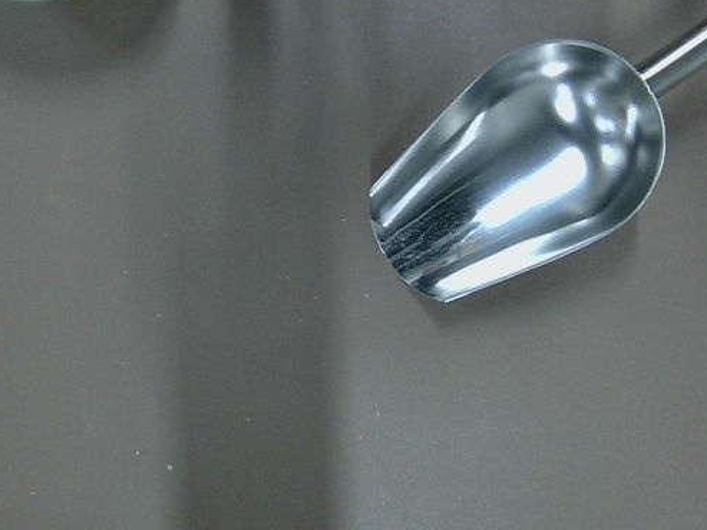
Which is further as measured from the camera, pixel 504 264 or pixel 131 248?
pixel 131 248

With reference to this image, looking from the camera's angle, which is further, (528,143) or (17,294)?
(17,294)

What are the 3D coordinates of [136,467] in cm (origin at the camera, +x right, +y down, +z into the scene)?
(-11.8, 11.1, 36.6)

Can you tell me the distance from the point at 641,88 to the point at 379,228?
142 millimetres

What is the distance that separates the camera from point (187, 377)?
363mm

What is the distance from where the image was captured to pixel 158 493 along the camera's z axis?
36.5 cm

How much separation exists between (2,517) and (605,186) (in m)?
0.367

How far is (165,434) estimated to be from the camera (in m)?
0.364

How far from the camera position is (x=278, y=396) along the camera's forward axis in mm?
359

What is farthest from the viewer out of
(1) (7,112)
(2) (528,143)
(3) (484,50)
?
(1) (7,112)

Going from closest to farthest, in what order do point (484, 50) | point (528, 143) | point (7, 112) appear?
point (528, 143)
point (484, 50)
point (7, 112)

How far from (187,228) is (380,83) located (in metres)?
0.131

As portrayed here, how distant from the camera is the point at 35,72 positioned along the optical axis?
37.1 cm

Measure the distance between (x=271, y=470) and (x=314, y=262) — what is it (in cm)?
11.4

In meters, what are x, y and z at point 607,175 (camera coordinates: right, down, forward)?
(0.122, -0.043, 0.317)

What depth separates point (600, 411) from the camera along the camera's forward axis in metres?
0.344

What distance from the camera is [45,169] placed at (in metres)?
0.371

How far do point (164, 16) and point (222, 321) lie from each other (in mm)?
171

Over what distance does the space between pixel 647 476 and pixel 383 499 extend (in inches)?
5.40

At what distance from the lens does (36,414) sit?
371 millimetres

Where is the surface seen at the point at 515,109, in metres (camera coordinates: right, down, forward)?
(0.080, -0.077, 0.324)

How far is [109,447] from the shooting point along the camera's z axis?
0.367 meters

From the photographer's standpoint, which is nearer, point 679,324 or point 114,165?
point 679,324
